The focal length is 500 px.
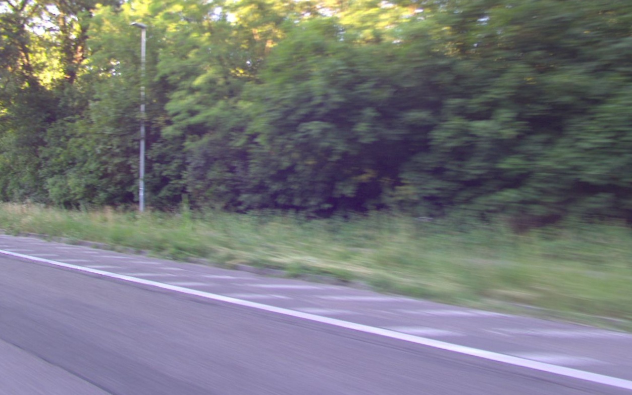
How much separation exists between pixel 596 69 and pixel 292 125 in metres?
8.28

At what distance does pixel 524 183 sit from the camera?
12738 mm

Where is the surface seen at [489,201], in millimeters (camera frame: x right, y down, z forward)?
(4219, 85, 12763)

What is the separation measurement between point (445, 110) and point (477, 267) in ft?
20.5

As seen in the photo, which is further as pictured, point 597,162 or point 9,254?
point 9,254

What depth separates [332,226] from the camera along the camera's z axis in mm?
16305

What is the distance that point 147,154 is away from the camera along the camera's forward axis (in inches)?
894

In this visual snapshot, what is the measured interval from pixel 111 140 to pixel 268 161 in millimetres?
10512

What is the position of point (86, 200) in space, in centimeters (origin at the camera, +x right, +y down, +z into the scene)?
(-1230, 16, 2604)

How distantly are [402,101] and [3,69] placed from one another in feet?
78.5

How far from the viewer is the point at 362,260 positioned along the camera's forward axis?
1020 centimetres

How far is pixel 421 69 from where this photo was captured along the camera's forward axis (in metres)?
13.1

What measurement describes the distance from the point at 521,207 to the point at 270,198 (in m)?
8.83

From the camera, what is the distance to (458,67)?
1270 centimetres

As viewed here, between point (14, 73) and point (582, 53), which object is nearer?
point (582, 53)

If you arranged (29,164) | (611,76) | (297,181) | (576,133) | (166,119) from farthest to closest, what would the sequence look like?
1. (29,164)
2. (166,119)
3. (297,181)
4. (576,133)
5. (611,76)

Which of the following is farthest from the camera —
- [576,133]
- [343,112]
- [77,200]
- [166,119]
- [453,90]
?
[77,200]

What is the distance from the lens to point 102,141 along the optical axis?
2341cm

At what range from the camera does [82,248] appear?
14904 mm

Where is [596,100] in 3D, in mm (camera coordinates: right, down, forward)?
(6249, -2113, 11753)

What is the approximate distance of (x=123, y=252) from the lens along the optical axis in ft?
43.9

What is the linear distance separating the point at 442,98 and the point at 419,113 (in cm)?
115

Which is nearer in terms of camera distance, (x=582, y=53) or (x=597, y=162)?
(x=597, y=162)
